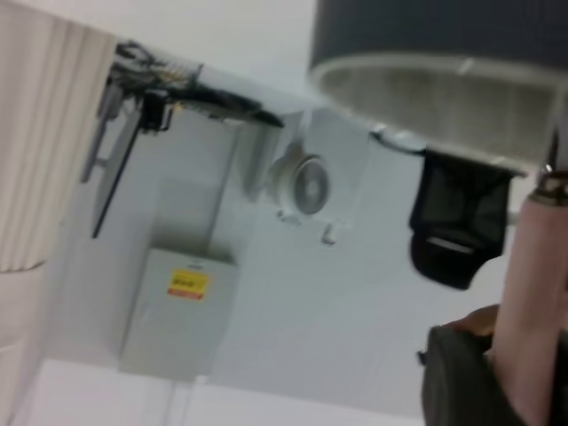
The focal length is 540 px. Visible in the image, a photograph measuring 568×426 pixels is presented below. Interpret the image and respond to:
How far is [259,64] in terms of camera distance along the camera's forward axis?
55.7 cm

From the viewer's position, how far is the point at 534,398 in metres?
0.12

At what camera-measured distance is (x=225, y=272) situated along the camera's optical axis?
3.00 m

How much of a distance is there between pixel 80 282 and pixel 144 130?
1179mm

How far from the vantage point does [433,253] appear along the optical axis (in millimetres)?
2498

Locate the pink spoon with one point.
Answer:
(532,293)

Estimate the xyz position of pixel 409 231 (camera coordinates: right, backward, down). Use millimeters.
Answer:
(761, -3162, 80)

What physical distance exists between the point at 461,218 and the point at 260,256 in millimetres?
1133

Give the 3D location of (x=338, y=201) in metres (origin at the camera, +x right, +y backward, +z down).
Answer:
(0.317, -2.882, -0.084)

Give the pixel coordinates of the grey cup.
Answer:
(443, 53)

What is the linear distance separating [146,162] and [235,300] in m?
0.90

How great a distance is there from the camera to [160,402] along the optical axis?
3056 mm

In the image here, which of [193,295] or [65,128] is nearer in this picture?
[65,128]

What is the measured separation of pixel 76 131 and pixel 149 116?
1.40 metres

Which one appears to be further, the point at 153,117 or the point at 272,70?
the point at 153,117

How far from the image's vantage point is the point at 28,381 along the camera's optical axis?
2851 mm

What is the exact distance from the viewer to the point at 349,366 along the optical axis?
10.539 feet

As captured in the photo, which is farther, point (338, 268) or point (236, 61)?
point (338, 268)

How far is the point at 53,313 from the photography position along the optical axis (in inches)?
114.05
